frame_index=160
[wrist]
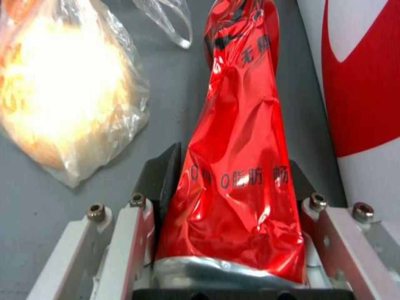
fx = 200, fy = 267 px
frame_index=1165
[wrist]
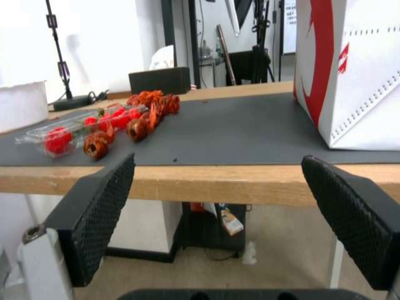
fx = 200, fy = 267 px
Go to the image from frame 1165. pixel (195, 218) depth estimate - 1422 millimeters.
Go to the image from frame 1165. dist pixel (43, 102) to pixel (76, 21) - 485 millimeters.
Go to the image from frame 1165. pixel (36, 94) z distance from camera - 598 millimeters.
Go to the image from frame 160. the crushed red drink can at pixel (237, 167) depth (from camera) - 86 millimeters.
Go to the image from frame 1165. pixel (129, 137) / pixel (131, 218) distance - 971 millimeters.
